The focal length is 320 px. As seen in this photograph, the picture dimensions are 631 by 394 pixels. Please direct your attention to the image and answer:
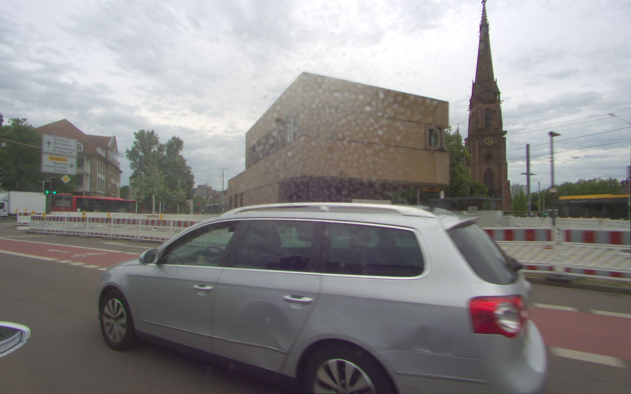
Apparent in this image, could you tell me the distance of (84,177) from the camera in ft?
261

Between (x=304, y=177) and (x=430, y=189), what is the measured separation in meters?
11.3

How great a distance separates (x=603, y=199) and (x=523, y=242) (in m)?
24.1

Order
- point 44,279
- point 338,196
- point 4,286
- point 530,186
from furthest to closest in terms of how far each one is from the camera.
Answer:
point 530,186, point 338,196, point 44,279, point 4,286

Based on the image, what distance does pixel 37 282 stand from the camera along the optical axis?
21.3 feet

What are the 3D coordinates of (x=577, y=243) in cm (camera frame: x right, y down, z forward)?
(535, 79, 659)

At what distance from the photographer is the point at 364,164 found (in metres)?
16.2

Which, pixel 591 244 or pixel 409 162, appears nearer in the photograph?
pixel 591 244

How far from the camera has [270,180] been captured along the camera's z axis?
19.8 m

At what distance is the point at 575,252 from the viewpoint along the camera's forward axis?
11.2 meters

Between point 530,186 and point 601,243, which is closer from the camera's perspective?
point 601,243

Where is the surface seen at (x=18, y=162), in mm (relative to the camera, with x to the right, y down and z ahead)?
(-56486, -7402, 61297)

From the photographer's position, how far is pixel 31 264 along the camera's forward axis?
845cm

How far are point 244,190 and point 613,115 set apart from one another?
76.0ft

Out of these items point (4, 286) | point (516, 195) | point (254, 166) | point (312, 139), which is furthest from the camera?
point (516, 195)

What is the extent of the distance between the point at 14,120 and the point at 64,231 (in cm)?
6515

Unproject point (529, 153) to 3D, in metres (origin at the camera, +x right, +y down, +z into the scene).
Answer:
(17.84, -4.00, 26.89)

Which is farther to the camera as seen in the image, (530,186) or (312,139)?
(530,186)

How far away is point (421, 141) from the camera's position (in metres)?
17.7

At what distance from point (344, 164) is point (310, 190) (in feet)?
12.1

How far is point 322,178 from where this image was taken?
1512 centimetres

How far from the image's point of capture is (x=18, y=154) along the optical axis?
61.5 m

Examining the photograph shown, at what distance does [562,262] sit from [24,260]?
15218mm
